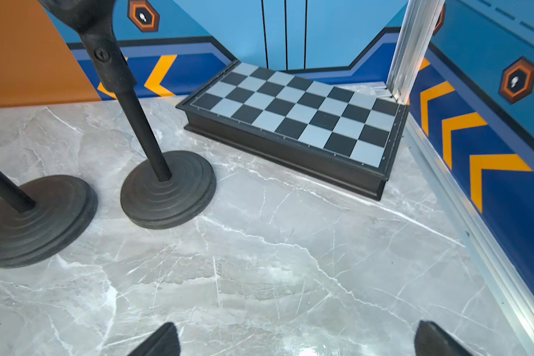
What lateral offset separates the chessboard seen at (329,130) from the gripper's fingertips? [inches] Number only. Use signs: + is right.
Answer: +1.5
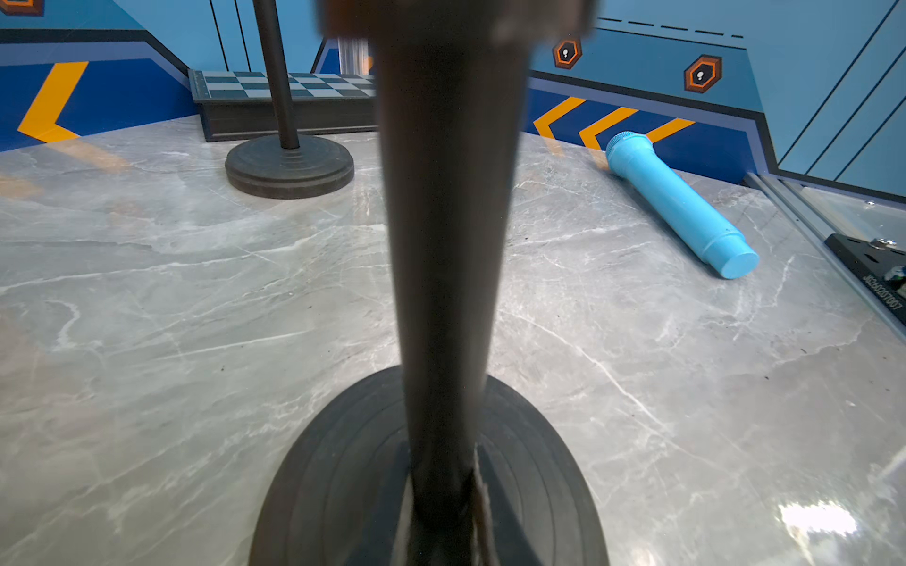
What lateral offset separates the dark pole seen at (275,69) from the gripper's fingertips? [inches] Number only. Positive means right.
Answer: -5.5
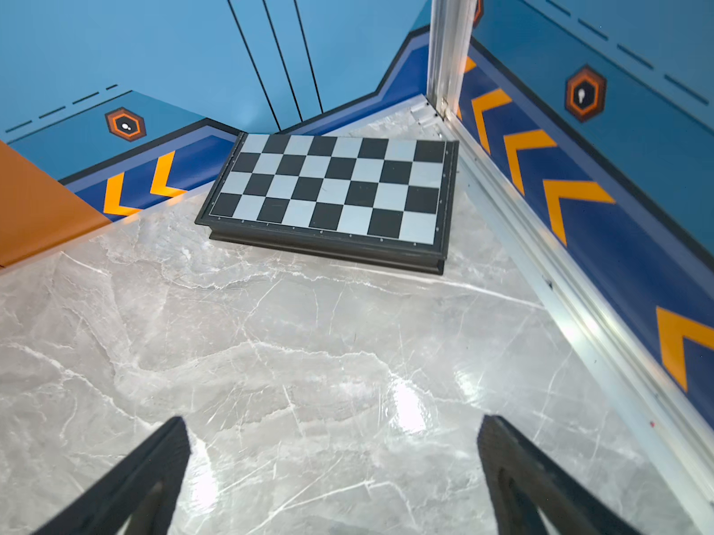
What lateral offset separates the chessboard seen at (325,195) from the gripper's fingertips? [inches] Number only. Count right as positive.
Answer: -0.6
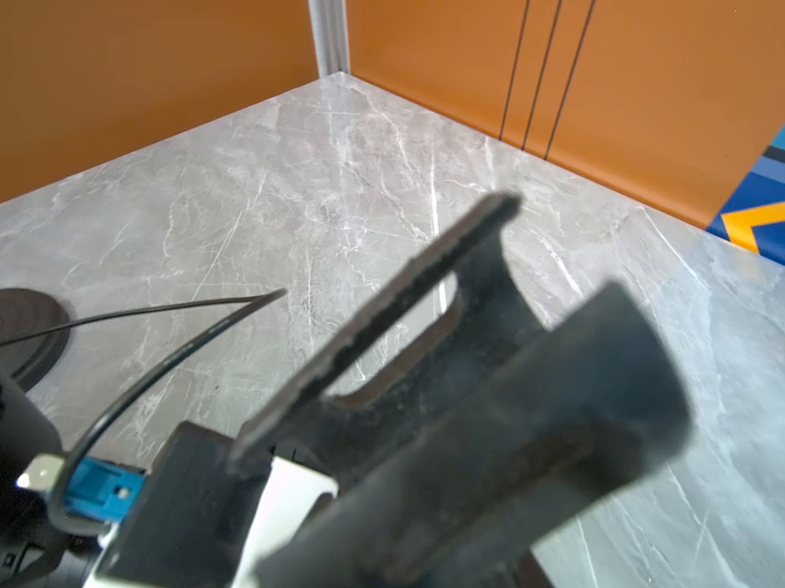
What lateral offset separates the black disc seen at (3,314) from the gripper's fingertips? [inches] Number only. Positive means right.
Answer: -12.4
